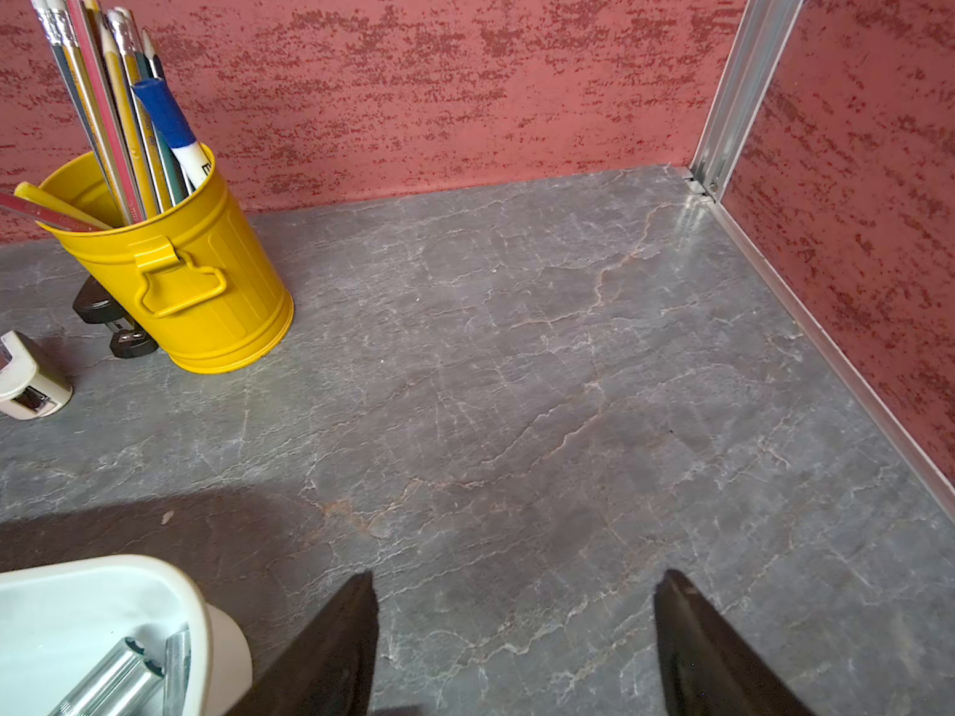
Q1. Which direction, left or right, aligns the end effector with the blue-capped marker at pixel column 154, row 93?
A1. Left, no doubt.

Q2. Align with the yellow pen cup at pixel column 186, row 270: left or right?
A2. I'd say left.

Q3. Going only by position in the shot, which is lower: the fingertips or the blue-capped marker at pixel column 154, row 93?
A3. The fingertips are lower in the shot.

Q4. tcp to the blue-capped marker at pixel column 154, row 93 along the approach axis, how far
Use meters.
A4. About 0.20 meters along the axis.

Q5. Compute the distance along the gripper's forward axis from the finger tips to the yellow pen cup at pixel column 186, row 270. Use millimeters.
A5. Roughly 170 millimeters.

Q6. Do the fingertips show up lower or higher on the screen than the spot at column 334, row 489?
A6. In the photo, the fingertips appear lower than the spot at column 334, row 489.

